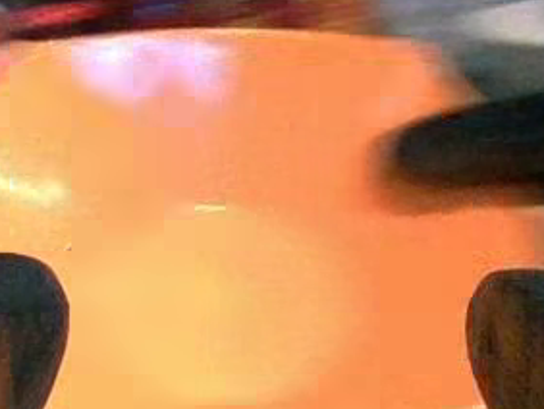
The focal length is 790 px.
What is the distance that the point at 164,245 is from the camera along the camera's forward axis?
0.935 ft

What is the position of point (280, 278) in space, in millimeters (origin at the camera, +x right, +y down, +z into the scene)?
(2, 26, 274)

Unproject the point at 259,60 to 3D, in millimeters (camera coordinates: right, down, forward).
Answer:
(-5, -55, 306)

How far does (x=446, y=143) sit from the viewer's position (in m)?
0.255

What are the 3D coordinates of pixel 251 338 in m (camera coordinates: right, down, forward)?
(-0.007, 0.043, 0.252)

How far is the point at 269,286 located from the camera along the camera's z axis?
0.271m

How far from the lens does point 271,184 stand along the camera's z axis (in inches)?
11.79

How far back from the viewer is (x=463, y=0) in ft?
1.934

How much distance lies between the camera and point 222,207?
0.301 metres

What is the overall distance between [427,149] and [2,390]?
0.202m

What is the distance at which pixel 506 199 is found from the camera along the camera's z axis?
0.833 feet

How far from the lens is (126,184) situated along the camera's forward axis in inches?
11.73

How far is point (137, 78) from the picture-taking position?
0.306 m
